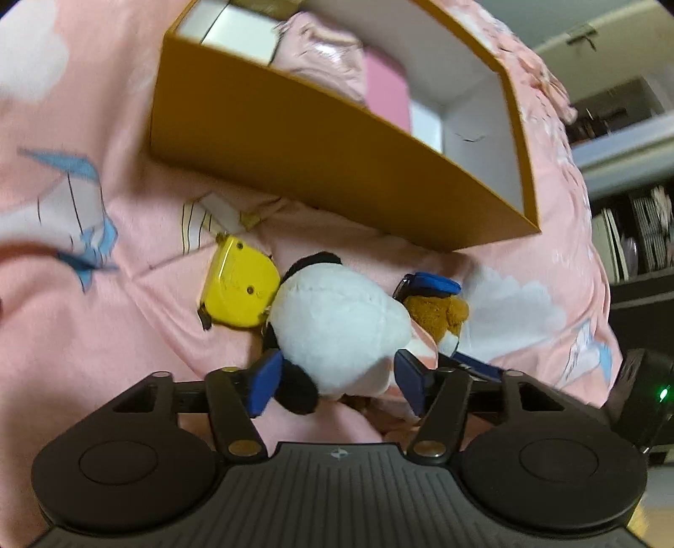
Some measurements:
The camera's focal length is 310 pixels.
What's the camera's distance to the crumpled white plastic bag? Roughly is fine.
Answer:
I can't answer that: there isn't a crumpled white plastic bag in the photo.
